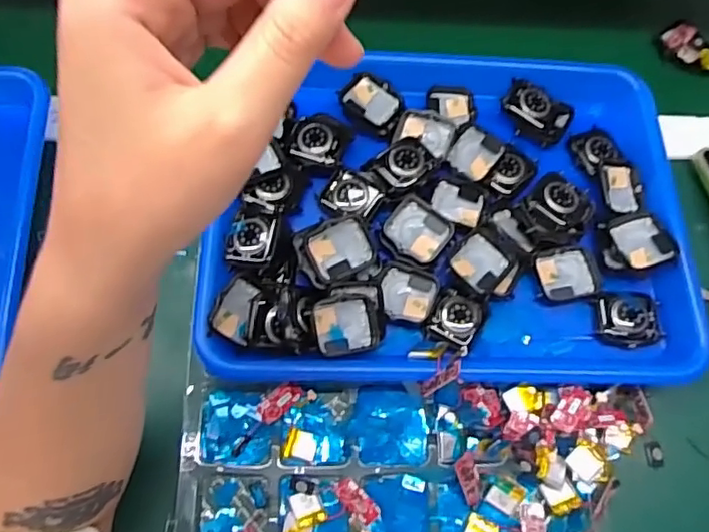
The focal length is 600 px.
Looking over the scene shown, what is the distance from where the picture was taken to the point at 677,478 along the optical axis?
417 millimetres

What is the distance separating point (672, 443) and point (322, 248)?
277 millimetres

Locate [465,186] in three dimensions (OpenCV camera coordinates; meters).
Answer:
(0.080, -0.057, 0.432)

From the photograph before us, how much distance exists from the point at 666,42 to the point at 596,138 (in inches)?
5.54

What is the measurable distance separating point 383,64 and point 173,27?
309 mm

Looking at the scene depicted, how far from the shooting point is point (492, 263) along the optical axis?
0.41 metres

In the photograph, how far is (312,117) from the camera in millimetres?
439

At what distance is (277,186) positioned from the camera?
0.41 meters

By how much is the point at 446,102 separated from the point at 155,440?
0.32 meters

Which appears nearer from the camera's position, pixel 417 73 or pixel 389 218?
pixel 389 218

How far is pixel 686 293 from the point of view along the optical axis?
1.326 feet

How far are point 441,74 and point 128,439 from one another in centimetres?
33.4

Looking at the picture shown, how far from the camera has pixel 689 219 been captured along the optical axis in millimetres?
465

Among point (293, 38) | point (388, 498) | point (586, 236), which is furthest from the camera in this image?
point (586, 236)

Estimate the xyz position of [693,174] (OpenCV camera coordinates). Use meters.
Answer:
(0.263, -0.071, 0.471)

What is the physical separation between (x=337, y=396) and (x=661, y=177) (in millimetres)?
277

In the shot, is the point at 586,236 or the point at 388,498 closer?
the point at 388,498

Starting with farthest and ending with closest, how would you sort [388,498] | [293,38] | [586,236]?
[586,236], [388,498], [293,38]

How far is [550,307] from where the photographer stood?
0.41m

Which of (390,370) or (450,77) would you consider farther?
(450,77)

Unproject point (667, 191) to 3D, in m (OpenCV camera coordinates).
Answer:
(0.222, -0.053, 0.430)

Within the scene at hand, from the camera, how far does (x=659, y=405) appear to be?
431 millimetres

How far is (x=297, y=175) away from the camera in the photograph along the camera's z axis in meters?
0.43
